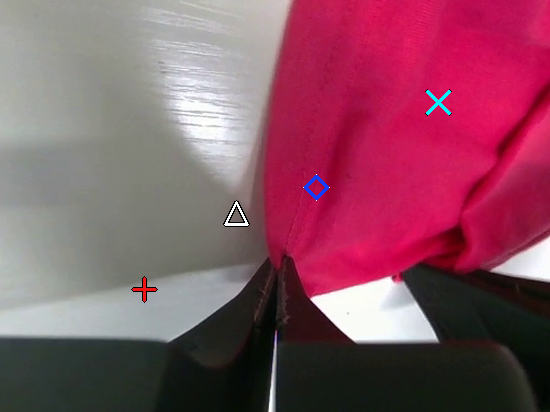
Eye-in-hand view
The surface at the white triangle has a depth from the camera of 13 centimeters.
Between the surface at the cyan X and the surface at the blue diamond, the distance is 5 centimeters.
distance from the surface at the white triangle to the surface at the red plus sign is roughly 4 centimeters
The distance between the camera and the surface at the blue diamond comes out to 14 centimeters.
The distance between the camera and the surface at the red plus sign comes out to 13 centimeters.
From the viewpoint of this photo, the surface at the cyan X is 14 centimeters away.
